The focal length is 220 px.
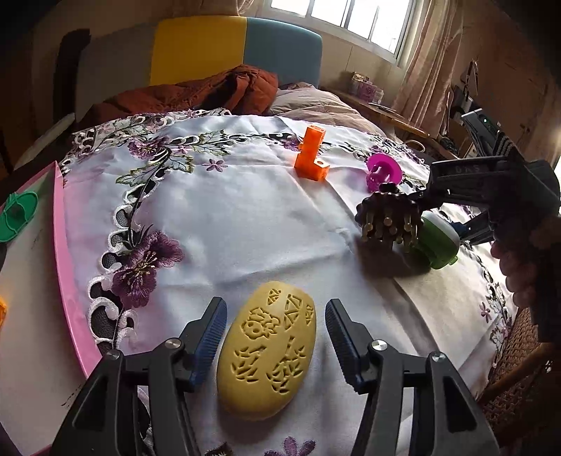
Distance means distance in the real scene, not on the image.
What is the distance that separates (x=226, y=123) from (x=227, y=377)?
37.0 centimetres

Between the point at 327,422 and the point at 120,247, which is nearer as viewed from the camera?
the point at 327,422

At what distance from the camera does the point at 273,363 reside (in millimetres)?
79

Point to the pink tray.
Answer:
(61, 245)

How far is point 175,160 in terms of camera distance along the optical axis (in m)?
0.218

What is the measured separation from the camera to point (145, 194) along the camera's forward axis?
0.583 feet

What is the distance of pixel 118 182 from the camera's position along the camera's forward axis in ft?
0.598

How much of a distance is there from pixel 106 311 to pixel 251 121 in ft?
1.204

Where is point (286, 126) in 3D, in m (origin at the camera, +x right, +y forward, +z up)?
(0.019, 0.354, 0.219)

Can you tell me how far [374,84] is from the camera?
3.592ft

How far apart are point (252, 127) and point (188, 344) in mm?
351

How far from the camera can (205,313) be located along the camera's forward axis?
0.098m

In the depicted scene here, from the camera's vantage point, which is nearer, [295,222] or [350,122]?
[295,222]

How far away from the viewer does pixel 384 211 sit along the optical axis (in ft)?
0.520

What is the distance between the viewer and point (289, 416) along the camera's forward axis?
8.6 centimetres

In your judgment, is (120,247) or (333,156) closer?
(120,247)

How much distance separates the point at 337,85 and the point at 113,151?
54.93 inches

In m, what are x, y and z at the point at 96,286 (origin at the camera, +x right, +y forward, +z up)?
(-0.125, 0.110, -0.029)
